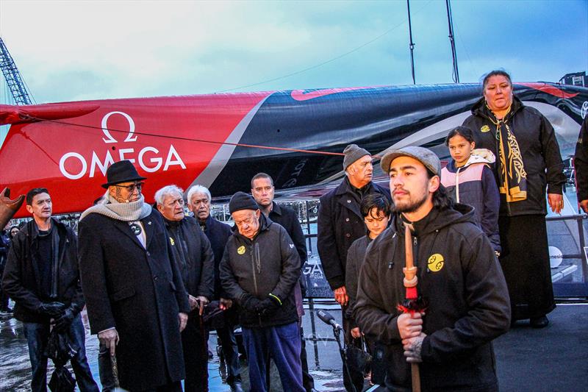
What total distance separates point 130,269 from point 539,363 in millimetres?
3021

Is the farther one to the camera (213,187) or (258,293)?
(213,187)

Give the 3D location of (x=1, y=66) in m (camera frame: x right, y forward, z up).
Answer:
(-35.24, 72.06, 15.60)

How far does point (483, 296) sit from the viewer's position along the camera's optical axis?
2363mm

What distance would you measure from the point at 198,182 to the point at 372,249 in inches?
178

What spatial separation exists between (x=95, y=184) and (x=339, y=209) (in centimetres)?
297

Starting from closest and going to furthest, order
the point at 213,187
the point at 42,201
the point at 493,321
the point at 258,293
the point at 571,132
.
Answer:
the point at 493,321, the point at 258,293, the point at 42,201, the point at 213,187, the point at 571,132

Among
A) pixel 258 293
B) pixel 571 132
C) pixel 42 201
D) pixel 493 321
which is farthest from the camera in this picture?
pixel 571 132

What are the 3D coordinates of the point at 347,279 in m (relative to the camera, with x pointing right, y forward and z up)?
(0.39, 4.39, -0.62)

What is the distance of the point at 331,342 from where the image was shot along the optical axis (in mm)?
6828

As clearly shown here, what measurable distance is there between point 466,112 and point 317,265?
2953 millimetres

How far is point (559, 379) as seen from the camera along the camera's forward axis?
3988 mm

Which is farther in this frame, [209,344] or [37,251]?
[209,344]

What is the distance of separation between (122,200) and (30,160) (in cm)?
249

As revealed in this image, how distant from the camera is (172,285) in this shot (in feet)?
14.3

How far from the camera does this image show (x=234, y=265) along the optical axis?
4723mm

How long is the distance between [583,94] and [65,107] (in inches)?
268

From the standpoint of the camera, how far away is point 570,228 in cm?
714

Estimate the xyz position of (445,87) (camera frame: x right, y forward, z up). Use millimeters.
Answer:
(2022, 7961, 1440)

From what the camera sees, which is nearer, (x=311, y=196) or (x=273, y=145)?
(x=273, y=145)

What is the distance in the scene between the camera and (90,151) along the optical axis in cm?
644

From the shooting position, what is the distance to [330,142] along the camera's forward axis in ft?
24.3

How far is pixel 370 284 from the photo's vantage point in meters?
2.68
